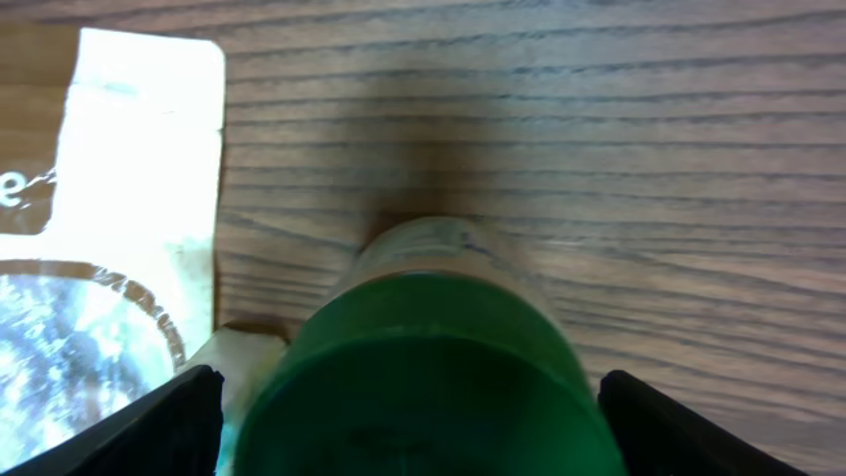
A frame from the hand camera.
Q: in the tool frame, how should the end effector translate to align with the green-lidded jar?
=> right: 0.1 in / up: 1.0 in
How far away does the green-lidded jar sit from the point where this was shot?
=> 2.5 in
